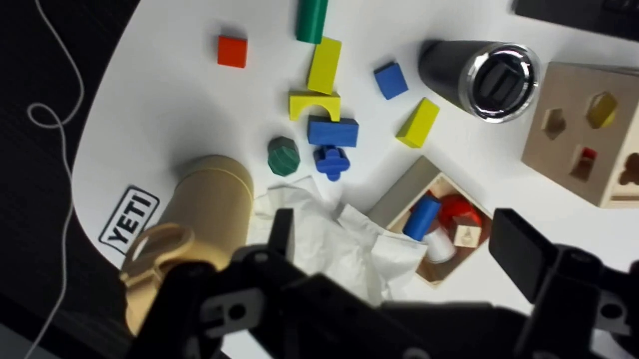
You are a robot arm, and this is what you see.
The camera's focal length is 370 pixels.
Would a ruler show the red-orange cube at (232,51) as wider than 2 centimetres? Yes
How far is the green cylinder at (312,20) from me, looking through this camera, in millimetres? Around 407 millimetres.
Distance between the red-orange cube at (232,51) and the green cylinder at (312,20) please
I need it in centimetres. I'd say 9.5 centimetres.
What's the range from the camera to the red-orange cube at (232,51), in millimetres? Roughly 408 millimetres from the viewpoint.
